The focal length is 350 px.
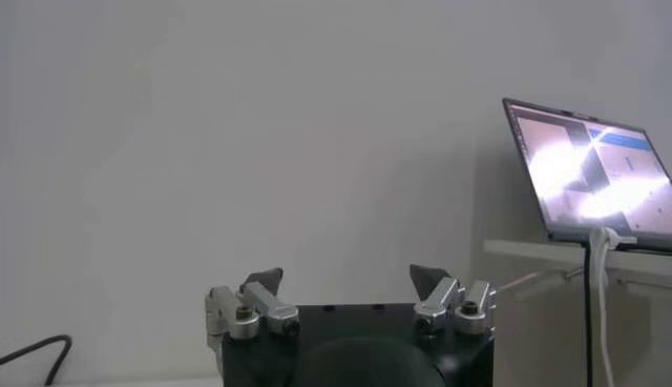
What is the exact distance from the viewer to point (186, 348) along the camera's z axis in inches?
19.47

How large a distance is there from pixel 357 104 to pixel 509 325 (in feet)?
1.57

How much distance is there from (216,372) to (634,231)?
699 mm

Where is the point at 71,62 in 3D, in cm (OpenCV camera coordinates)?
(-36.2, -18.6, 46.6)

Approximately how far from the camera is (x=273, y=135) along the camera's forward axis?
0.54m

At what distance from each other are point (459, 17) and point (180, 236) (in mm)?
618

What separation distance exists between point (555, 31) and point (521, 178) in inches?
12.88

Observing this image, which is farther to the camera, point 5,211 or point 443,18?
point 443,18

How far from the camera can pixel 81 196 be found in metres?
0.47

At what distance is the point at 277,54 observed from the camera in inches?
21.31

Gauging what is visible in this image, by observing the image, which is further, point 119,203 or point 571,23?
point 571,23

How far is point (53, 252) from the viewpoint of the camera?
0.46 meters

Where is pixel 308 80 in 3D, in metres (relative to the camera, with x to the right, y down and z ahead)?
(-0.048, -0.190, 0.554)

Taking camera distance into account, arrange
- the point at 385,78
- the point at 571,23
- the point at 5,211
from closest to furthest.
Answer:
the point at 5,211
the point at 385,78
the point at 571,23

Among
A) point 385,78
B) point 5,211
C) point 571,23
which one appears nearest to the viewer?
point 5,211

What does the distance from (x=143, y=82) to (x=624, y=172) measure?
0.83 metres

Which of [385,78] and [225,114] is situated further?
[385,78]

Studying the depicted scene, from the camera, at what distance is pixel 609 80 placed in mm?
751

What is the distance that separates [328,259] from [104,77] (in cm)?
41.4

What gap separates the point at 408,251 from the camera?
0.59 metres

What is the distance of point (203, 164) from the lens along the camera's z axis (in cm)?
50.8

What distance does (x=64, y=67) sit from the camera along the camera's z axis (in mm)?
463

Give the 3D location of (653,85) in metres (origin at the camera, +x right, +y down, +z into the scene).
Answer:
(0.728, -0.262, 0.792)
